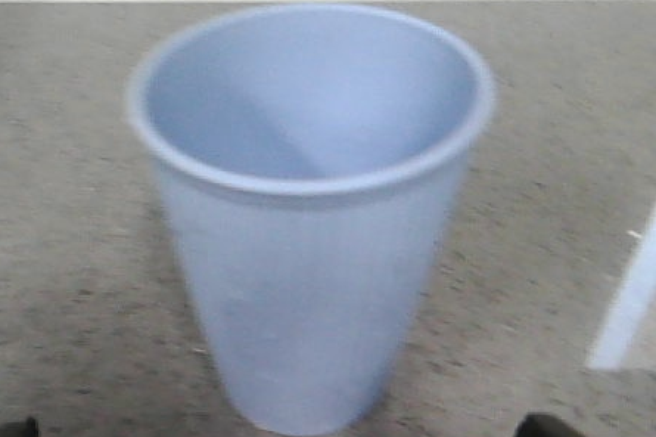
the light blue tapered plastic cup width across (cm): 7.2
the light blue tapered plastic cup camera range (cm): 14.3
